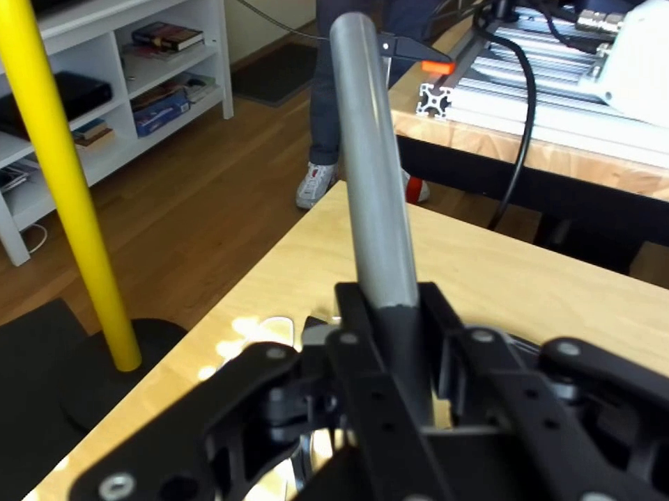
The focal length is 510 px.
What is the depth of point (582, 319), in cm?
45.4
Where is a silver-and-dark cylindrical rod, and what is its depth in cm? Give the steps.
Pixel: (378, 214)
Opposite edges: (351, 223), (406, 215)
Size in the image = sqrt((406 - 351)**2 + (223 - 215)**2) = 56 px
True size ~ 1.7 cm
Depth = focal length * true size / size in the image = 510 * 1.7 / 56 = 15.5 cm
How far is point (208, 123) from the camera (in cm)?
233.3
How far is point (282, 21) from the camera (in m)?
3.049
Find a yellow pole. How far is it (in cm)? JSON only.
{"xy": [12, 28], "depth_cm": 69.6}
